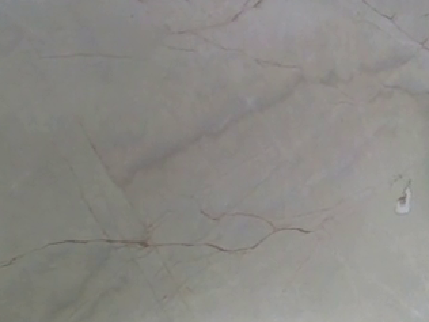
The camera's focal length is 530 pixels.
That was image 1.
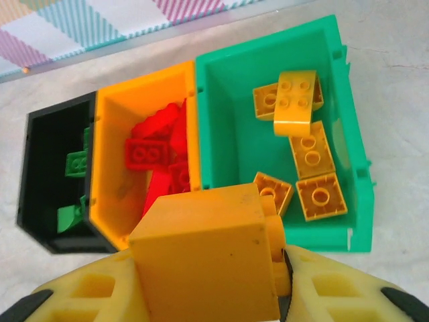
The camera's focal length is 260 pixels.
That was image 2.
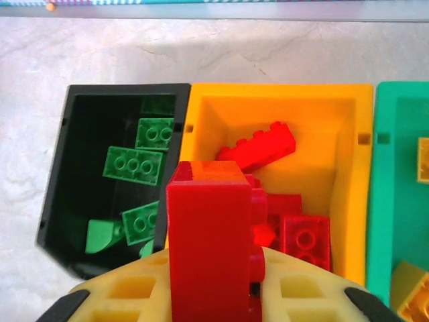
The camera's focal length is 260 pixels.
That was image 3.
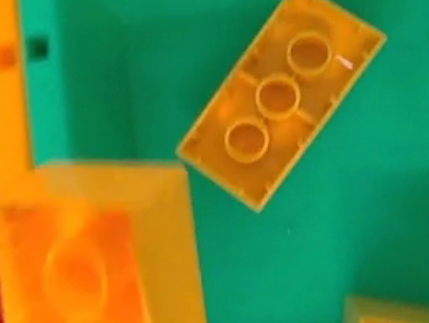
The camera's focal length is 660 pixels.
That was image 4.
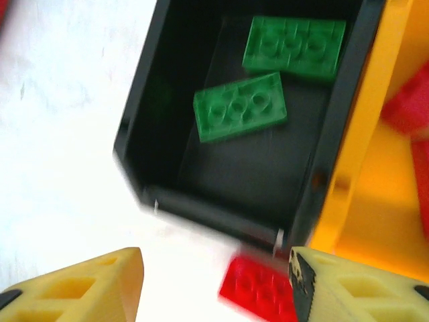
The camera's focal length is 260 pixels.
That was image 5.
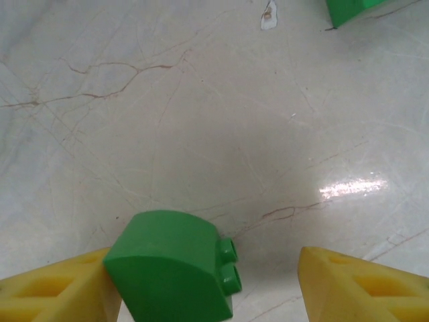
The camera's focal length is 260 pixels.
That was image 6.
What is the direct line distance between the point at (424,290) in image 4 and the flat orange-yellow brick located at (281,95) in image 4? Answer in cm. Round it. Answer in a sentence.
I get 8 centimeters.
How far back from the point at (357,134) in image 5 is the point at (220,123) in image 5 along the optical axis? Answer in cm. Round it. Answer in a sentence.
It's 8 centimeters deeper.
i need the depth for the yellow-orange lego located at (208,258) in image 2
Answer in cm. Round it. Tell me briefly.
Close to 7 centimeters.
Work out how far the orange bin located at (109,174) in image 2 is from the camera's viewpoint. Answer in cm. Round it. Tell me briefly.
Roughly 28 centimeters from the viewpoint.
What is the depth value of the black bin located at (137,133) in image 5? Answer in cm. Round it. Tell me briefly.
16 centimeters or so.
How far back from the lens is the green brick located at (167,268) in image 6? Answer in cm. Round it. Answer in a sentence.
It's 7 centimeters away.
